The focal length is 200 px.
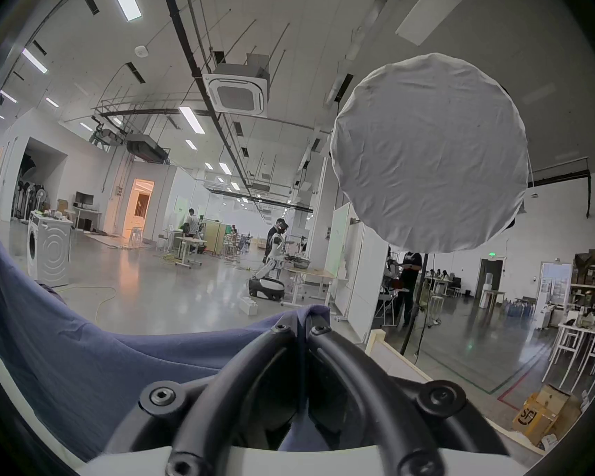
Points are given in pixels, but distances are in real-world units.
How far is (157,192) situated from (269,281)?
17.547 ft

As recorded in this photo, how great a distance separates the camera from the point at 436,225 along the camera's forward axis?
68.4 cm

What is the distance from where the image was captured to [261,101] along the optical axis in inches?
104.25

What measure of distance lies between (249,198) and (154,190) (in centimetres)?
358.1

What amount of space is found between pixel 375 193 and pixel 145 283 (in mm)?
3801

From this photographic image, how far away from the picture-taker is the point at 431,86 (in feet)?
1.38

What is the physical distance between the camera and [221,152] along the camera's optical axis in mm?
6341

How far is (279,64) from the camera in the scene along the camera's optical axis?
10.975 ft

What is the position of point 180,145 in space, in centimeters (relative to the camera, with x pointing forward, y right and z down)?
(611.4, -449.6, -344.7)

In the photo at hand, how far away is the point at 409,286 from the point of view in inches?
125.70

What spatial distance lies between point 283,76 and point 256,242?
5.12 meters

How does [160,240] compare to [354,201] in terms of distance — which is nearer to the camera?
[354,201]

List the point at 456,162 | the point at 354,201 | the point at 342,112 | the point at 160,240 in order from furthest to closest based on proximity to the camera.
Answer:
the point at 160,240 > the point at 354,201 > the point at 342,112 > the point at 456,162

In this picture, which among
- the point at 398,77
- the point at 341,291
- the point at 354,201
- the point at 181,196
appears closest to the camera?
the point at 398,77

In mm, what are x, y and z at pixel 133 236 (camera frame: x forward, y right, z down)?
(4756, -5075, 13)

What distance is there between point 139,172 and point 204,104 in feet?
13.72

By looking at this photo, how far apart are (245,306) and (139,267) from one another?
281.0cm

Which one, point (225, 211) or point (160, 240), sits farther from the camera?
point (225, 211)

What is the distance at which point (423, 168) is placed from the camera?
60.3cm

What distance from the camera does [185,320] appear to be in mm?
2161

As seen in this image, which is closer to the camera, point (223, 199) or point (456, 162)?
point (456, 162)

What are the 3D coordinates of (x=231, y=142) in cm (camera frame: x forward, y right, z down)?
(624.4, -237.2, -336.3)

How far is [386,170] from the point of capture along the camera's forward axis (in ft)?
2.31
